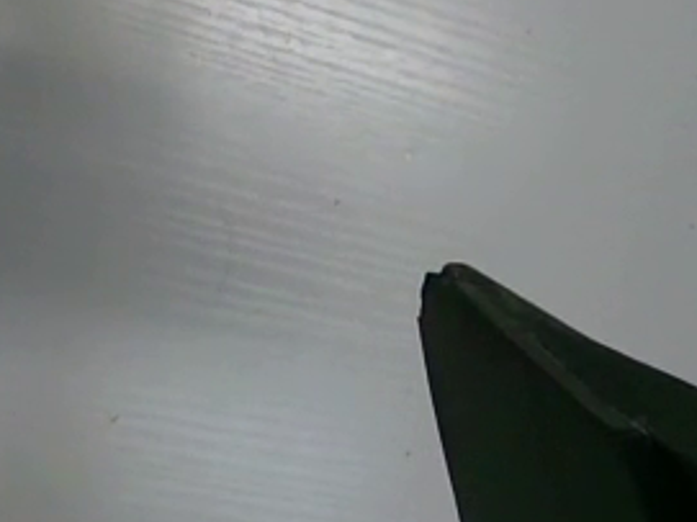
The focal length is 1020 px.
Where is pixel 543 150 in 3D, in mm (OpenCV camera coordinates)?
(57, -33, 309)

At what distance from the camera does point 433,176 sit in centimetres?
30.1

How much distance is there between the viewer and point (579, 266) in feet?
1.060

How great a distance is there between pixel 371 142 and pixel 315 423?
8.6 cm

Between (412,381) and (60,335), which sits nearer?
(60,335)

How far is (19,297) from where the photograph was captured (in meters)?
0.277

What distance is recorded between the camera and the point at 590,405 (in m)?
0.097

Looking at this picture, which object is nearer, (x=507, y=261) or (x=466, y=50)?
(x=466, y=50)

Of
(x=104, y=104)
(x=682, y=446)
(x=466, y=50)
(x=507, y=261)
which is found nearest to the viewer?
(x=682, y=446)

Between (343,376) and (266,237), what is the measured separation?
5.0cm

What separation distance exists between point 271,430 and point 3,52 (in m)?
0.136

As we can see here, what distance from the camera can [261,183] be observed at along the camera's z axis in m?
0.288

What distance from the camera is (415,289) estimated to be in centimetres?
31.0

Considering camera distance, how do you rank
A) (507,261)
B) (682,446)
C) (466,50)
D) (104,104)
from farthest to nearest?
(507,261), (466,50), (104,104), (682,446)

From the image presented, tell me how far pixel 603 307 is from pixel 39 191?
17.5 cm

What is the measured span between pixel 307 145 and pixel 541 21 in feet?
0.251

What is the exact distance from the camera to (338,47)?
282mm

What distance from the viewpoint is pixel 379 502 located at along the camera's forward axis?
32.8cm

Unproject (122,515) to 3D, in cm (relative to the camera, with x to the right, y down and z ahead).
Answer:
(-6.8, 7.6, 30.5)

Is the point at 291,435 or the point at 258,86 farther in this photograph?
the point at 291,435

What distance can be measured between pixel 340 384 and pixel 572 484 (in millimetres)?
213

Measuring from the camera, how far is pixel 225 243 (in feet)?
0.951

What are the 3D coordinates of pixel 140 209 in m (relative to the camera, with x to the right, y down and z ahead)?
(-0.058, -0.014, 0.280)
